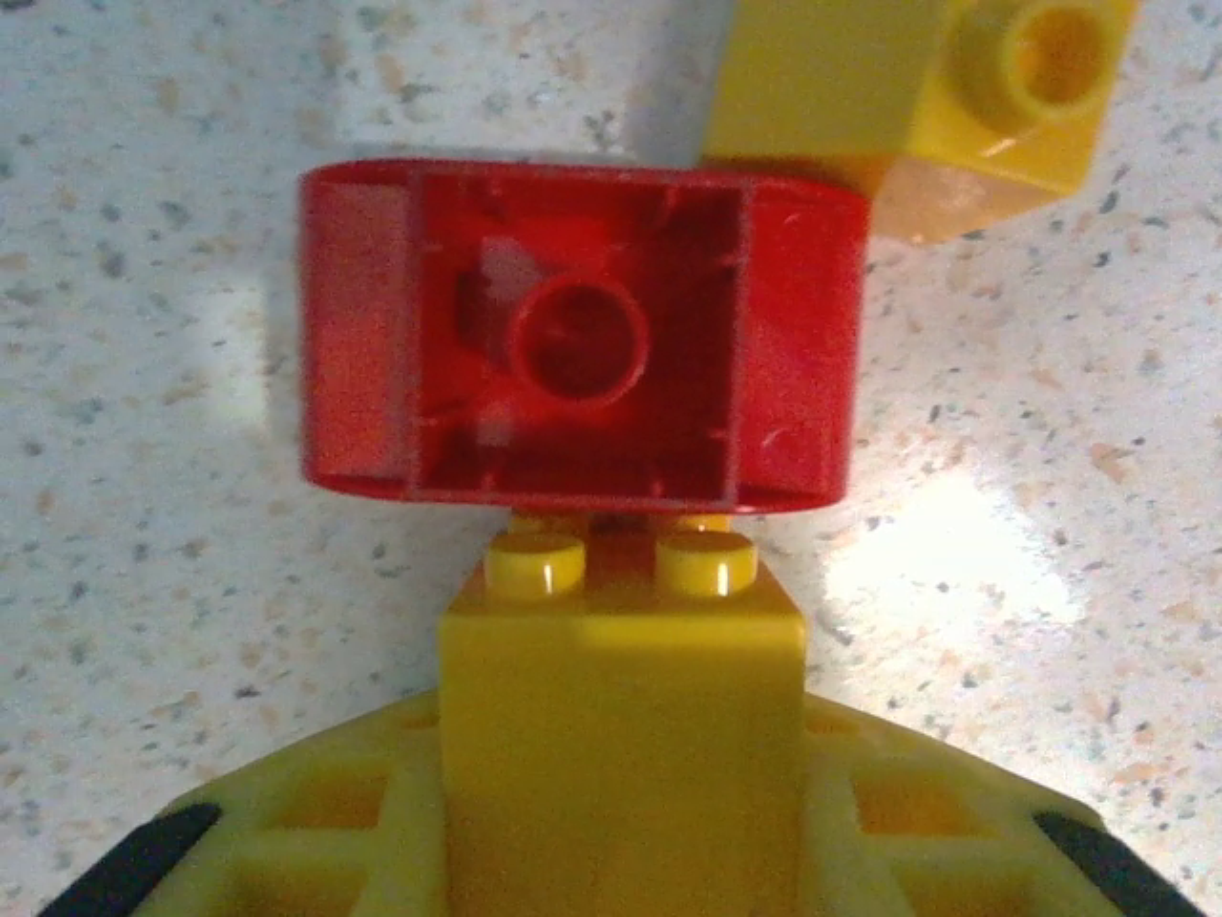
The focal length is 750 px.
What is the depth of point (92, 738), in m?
0.097
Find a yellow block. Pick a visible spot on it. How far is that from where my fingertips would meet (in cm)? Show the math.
Where the fingertips would meet: at (621, 730), depth ≈ 9.3 cm
Yellow block: at (621, 667), depth ≈ 6.5 cm
Forward = object depth − fingertip depth = 6.5 − 9.3 = -2.8 cm
Right of the fingertips ≈ 0.0 cm
Down from the fingertips ≈ -1.6 cm
Distance = √(forward² + right² + down²) = √((-2.8)² + 0.0² + (-1.6)²) = 3.2 cm
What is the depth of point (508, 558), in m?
0.069
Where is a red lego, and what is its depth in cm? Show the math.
Pixel: (537, 335)
Opposite edges: (306, 328), (856, 349)
Span in pixels = √((856 − 306)² + (349 − 328)²) = 550 px
Actual span ≈ 5.5 cm
Depth = focal length × actual span ÷ span in pixels = 750 × 5.5 ÷ 550 = 7.5 cm
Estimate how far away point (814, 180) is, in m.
0.073
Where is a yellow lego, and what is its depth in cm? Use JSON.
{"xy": [957, 109], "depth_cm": 6.1}
